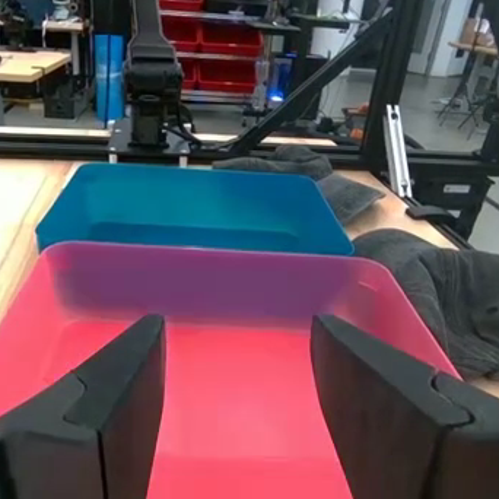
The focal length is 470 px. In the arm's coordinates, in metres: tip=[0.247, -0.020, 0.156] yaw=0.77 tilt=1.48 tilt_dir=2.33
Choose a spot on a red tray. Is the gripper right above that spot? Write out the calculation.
Red tray: pixel (231, 286)
Where the gripper would land: below the picture
Error right in the picture ≈ 0.022 m
Error up in the picture ≈ 0.232 m
Picture right, in the arm's axes = (cos(yaw), sin(yaw)) = (cos(0.77), sin(0.77)) = (0.718, 0.696)
Picture up, in the arm's axes = (-sin(yaw), cos(yaw)) = (-0.696, 0.718)
Move = error right × picture right + error up × picture up = 0.022 × (0.718, 0.696) + 0.232 × (-0.696, 0.718) = (-0.146, 0.182) m
Goal = tip + move = (0.247, -0.020) + (-0.146, 0.182) = (0.101, 0.162) m
Distance to move = √((-0.146)² + 0.182²) = 0.233 m
Lined up (within 0.02 m)? 0.233 ≥ 0.02, so no
